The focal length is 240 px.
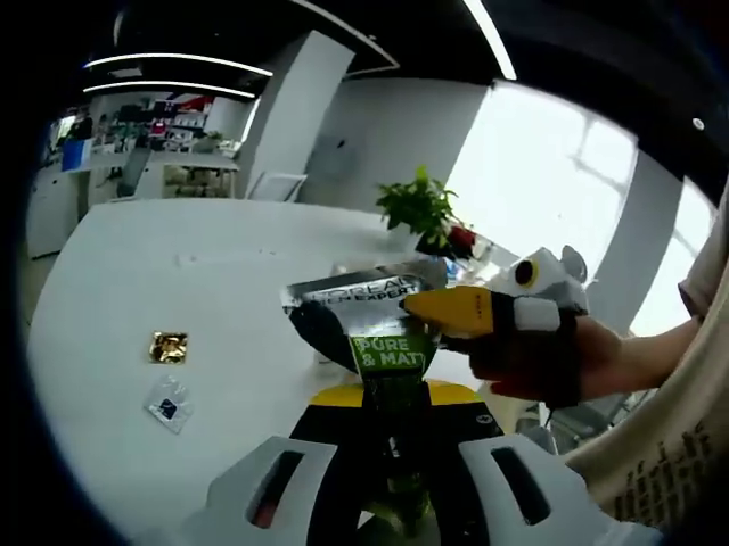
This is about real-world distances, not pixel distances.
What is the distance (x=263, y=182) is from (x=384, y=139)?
203.1 centimetres

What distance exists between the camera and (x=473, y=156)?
2092 mm

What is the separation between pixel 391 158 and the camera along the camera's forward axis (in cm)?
254.5

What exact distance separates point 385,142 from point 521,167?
1568mm

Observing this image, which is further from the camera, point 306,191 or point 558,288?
point 306,191

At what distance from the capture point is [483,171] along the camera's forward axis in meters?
2.070

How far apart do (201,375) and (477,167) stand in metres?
2.505

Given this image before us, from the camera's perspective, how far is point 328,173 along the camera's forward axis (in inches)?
118.72

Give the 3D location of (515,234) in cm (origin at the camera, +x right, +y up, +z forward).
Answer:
(118.3, 41.2, 201.1)

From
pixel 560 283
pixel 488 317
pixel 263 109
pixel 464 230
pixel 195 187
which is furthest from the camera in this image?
pixel 195 187

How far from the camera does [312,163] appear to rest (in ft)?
10.302

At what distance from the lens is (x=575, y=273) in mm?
172

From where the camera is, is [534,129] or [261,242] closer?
[261,242]

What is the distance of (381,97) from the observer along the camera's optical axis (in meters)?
2.491

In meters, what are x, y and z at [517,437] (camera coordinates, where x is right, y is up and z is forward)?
(0.040, -0.049, 0.055)

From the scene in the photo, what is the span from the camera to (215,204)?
768mm

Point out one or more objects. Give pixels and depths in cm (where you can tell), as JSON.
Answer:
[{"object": "potted plant", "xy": [419, 207], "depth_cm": 96.7}, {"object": "table", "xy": [171, 250]}, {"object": "clear sachet", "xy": [168, 404]}, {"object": "gold sachet", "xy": [168, 347]}]

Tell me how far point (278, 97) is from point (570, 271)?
2.823m
